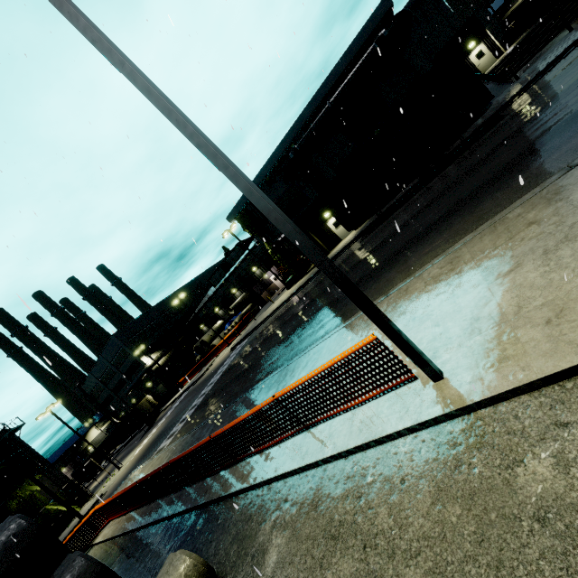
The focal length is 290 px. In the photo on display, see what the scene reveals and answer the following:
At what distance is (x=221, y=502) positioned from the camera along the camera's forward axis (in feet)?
24.8

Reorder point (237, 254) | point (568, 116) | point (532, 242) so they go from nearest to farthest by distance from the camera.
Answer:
point (532, 242) < point (568, 116) < point (237, 254)

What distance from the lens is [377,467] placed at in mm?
4477

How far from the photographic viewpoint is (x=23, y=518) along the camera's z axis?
295 inches

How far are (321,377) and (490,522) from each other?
10.8 ft

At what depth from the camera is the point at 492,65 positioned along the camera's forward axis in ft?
96.8

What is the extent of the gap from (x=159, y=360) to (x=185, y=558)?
5091 cm

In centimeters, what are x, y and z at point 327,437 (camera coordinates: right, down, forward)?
(77, 299, 582)

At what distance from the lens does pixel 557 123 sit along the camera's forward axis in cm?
957

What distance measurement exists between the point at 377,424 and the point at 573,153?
838 cm

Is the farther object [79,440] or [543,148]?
[79,440]

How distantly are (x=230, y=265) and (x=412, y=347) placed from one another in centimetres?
4798

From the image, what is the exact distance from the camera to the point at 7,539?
23.1ft

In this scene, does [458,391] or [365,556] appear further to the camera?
[458,391]

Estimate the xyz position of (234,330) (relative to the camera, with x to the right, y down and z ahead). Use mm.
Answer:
(-7562, 5688, 40000)

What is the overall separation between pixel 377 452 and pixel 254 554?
294cm

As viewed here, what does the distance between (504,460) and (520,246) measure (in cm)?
423

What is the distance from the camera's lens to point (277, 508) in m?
5.59

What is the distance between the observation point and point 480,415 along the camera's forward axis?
12.4 ft

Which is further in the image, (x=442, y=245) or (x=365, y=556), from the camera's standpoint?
(x=442, y=245)

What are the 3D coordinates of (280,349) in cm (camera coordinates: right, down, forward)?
(-48, 334, 1608)

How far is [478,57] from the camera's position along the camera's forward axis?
30.4 meters

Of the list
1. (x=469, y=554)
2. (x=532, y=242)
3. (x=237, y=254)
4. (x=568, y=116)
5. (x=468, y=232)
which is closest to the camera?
(x=469, y=554)
